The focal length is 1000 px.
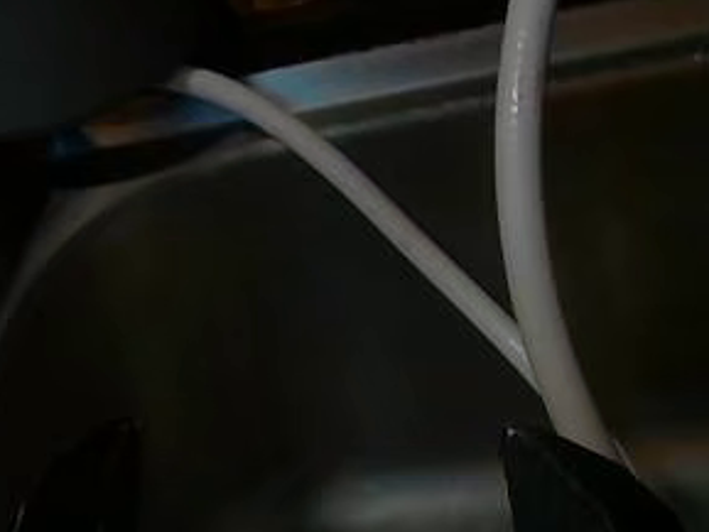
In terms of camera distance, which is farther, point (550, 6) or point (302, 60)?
point (302, 60)

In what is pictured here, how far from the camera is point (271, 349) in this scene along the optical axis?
0.403 m

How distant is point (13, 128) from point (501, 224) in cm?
18.9

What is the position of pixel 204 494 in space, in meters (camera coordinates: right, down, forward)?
(-0.064, 0.097, 0.411)

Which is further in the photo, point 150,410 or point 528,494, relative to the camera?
point 150,410

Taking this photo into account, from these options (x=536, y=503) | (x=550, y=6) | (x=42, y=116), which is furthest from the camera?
(x=42, y=116)

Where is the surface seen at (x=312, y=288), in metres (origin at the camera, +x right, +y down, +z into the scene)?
(-0.018, 0.009, 0.395)

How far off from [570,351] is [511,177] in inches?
1.78

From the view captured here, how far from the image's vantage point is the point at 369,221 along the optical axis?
384 millimetres

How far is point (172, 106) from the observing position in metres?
0.375

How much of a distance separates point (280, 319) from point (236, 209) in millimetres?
51

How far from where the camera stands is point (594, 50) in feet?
1.205

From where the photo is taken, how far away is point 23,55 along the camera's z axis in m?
0.328

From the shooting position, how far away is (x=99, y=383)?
346 millimetres

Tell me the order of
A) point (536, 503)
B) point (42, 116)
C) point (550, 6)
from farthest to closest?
point (42, 116)
point (550, 6)
point (536, 503)

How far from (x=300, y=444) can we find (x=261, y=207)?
118 millimetres

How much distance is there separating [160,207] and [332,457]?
0.149m

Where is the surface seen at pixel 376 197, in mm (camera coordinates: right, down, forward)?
(7, -26, 373)

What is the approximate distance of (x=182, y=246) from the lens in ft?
1.220

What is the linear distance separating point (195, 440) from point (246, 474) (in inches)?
1.61

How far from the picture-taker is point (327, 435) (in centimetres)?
43.8

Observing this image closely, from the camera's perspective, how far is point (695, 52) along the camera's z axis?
0.364 m

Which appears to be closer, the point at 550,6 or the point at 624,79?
the point at 550,6
